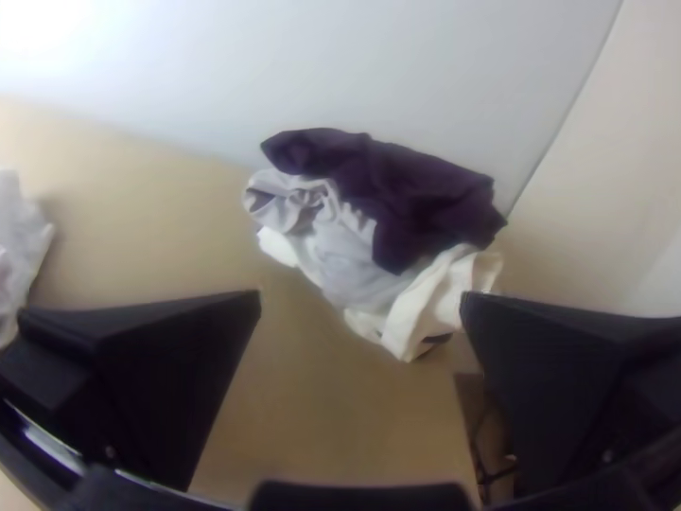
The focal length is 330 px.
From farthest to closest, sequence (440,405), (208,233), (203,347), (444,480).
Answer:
(208,233)
(440,405)
(444,480)
(203,347)

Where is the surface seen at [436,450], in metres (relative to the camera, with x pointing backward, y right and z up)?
(-0.309, 0.102, -0.225)

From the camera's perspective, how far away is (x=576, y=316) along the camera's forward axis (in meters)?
0.058

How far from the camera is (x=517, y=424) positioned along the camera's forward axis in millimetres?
70

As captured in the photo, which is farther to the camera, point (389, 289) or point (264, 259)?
point (264, 259)

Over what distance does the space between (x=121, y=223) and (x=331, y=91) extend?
469mm

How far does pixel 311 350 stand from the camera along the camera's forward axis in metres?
0.366

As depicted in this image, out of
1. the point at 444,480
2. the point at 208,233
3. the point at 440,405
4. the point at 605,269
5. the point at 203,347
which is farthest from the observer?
the point at 605,269

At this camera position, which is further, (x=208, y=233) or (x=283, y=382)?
(x=208, y=233)

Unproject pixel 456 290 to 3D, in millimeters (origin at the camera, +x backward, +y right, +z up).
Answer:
(-304, 113, -36)

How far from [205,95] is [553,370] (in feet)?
2.415

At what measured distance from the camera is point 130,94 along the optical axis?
577 mm

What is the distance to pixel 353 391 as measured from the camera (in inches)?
13.49

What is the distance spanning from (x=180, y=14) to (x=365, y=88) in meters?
0.439

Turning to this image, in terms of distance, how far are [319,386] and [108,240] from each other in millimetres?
323

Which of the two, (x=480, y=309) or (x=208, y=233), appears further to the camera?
(x=208, y=233)

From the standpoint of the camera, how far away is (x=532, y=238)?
28.84 inches

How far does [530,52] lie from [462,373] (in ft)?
2.168

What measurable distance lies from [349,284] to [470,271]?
120mm

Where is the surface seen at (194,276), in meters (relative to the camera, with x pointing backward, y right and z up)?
(-0.376, -0.182, -0.030)

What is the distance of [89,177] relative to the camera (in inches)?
16.06

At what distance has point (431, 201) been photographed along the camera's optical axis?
0.983ft

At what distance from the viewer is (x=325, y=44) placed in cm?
53.8
